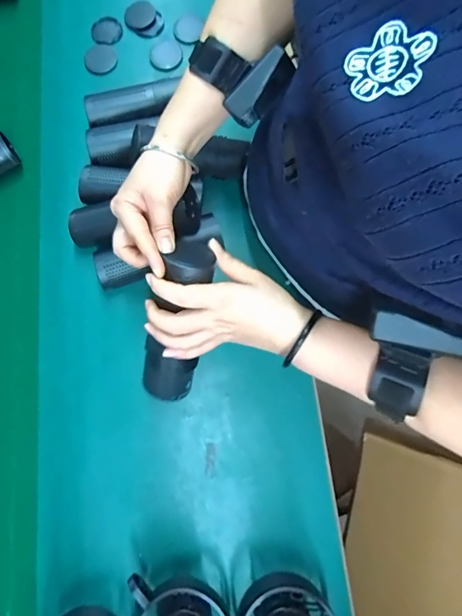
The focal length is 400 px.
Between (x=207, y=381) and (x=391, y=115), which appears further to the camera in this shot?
(x=207, y=381)

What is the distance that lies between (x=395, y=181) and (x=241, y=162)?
35.5cm

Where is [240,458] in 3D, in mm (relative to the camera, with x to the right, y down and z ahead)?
(5, 172, 535)

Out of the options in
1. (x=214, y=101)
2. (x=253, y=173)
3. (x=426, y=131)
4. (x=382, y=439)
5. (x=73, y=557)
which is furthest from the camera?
(x=382, y=439)

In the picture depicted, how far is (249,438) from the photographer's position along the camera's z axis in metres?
0.537

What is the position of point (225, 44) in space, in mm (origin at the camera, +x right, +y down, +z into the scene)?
(-5, -238, 324)

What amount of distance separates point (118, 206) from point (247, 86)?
160mm

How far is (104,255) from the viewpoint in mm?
479

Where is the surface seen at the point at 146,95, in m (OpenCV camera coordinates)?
(-0.119, -0.299, 0.504)

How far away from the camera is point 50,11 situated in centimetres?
55.3

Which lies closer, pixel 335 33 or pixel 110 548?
pixel 335 33

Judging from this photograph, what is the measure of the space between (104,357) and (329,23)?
0.464 metres

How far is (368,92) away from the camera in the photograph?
18.8cm

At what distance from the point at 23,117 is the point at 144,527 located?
0.664m

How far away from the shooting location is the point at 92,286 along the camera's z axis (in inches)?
21.64

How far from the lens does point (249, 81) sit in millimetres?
326

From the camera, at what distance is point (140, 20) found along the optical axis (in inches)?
22.00

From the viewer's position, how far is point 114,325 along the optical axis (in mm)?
546

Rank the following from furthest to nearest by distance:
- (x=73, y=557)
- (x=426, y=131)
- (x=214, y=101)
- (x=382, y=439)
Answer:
(x=382, y=439), (x=73, y=557), (x=214, y=101), (x=426, y=131)

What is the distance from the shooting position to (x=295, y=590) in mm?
471

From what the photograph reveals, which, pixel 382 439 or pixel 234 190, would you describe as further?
pixel 382 439

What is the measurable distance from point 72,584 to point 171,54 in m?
0.712

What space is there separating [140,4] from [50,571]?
2.608 ft
